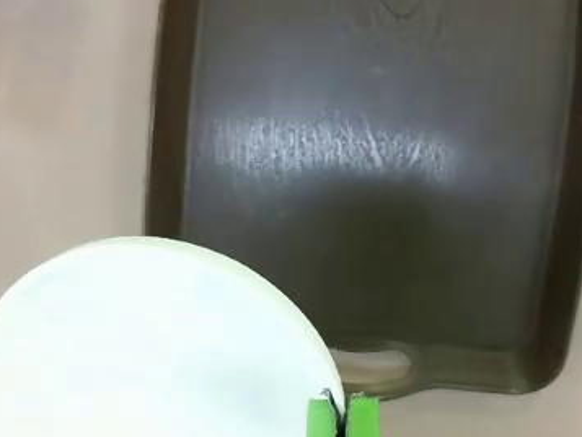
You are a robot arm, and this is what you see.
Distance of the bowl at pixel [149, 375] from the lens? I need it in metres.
roughly 0.178 metres

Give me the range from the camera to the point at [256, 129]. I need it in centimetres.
roughly 38.8 centimetres

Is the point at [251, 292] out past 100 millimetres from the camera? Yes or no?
yes

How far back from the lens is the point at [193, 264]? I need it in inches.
roughly 6.3 inches

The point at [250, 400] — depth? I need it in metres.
roughly 0.177 metres

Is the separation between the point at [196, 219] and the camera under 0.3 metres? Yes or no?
no

